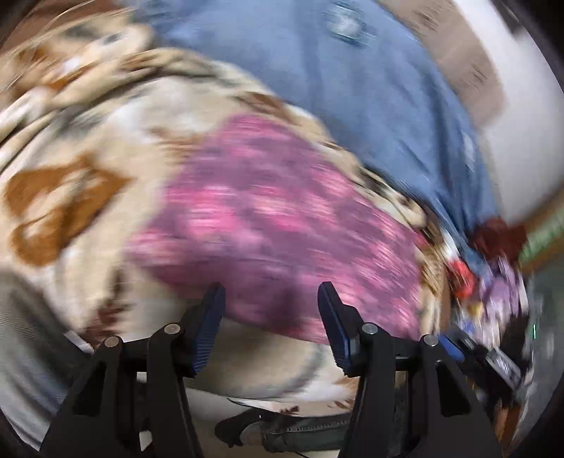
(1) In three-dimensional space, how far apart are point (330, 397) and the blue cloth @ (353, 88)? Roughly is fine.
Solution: approx 63 cm
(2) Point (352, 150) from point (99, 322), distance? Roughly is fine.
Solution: Around 61 cm.
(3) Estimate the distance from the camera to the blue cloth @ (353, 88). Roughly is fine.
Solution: I'd say 44 cm.
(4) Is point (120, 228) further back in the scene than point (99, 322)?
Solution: yes
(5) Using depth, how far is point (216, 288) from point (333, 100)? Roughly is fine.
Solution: I get 54 cm.
